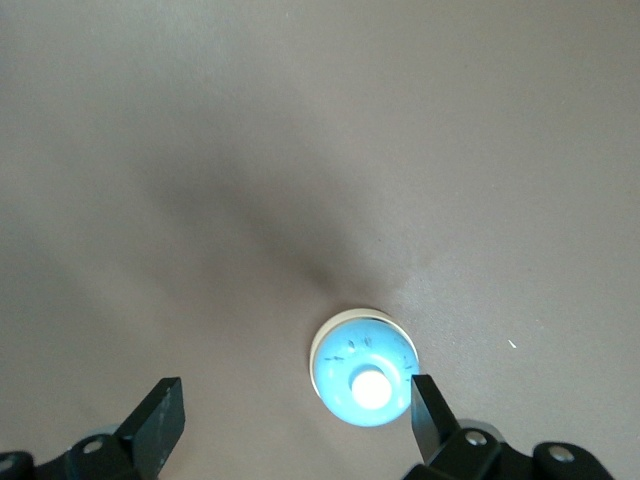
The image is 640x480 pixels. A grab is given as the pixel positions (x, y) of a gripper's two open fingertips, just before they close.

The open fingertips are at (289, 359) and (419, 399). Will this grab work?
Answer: Yes

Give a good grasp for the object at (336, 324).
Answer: [[291, 376], [431, 344]]

